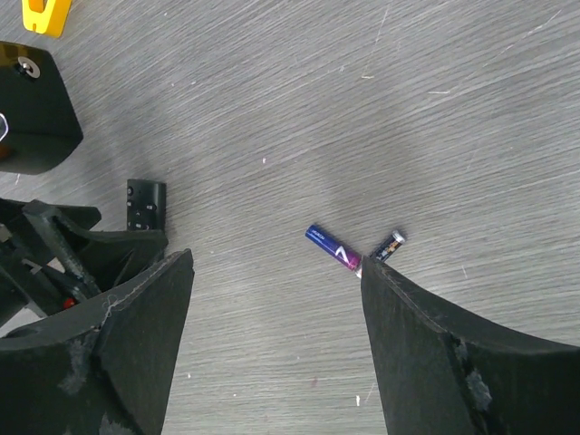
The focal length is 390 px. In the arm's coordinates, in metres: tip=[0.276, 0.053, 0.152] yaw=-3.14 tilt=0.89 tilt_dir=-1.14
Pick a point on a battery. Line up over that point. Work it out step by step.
Battery: at (316, 235)
Going straight down, the gripper lands at: (369, 226)
Offset right in the picture ≈ -0.037 m
Offset up in the picture ≈ -0.008 m
Picture right, in the arm's axes = (cos(yaw), sin(yaw)) = (cos(-3.14), sin(-3.14)) = (-1.000, -0.002)
Picture up, in the arm's axes = (-sin(yaw), cos(yaw)) = (0.002, -1.000)
Move = offset right · picture right + offset up · picture up = -0.037 · (-1.000, -0.002) + (-0.008) · (0.002, -1.000) = (0.037, 0.008) m
New position = tip + move = (0.276, 0.053) + (0.037, 0.008) = (0.313, 0.061) m
Distance to move = √(0.037² + 0.008²) = 0.038 m
Lined up before the move (within 0.02 m)? 0.038 ≥ 0.02, so no
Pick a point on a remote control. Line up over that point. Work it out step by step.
Remote control: at (146, 192)
Going straight down, the gripper lands at: (369, 226)
Offset right in the picture ≈ -0.191 m
Offset up in the picture ≈ 0.020 m
Picture right, in the arm's axes = (cos(yaw), sin(yaw)) = (cos(-3.14), sin(-3.14)) = (-1.000, -0.002)
Picture up, in the arm's axes = (-sin(yaw), cos(yaw)) = (0.002, -1.000)
Move = offset right · picture right + offset up · picture up = -0.191 · (-1.000, -0.002) + 0.020 · (0.002, -1.000) = (0.191, -0.020) m
New position = tip + move = (0.276, 0.053) + (0.191, -0.020) = (0.467, 0.033) m
Distance to move = √(0.191² + (-0.020)²) = 0.192 m
Lined up before the move (within 0.02 m)? 0.192 ≥ 0.02, so no
